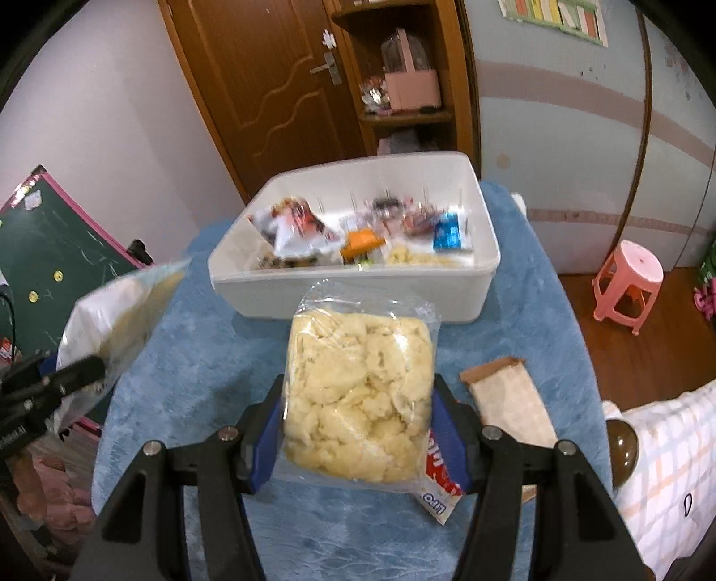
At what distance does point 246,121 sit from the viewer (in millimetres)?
1183

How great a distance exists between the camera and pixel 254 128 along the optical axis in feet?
4.01

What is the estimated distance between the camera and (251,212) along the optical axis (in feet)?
1.20

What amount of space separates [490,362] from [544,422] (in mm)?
77

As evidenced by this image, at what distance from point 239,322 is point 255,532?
0.847 feet

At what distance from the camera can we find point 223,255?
0.32m

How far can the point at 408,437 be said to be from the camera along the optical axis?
0.09 metres

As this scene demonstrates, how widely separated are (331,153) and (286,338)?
4.518 ft

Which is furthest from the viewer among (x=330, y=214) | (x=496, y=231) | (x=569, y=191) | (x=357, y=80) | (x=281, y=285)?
(x=357, y=80)

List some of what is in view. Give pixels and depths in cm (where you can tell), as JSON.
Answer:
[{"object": "green chalkboard", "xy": [49, 255]}, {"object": "blue fuzzy cloth", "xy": [188, 380], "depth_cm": 29.9}, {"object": "white bin", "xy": [462, 293], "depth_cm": 22.3}, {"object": "pink stool", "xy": [627, 282]}, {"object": "wooden door", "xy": [269, 81], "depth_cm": 99.7}, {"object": "brown paper packet", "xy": [510, 398], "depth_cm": 19.5}]

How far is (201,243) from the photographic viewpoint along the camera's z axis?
519 mm

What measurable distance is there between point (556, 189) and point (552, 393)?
921mm

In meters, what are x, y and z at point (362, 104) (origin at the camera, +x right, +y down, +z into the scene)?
(0.019, -1.013, 1.085)

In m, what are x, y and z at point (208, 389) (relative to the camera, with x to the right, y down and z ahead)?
(-0.181, 0.098, 0.285)

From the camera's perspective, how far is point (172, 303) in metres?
0.41

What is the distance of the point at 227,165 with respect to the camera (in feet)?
4.55

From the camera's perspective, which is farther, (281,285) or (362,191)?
(362,191)

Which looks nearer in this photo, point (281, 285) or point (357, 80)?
point (281, 285)
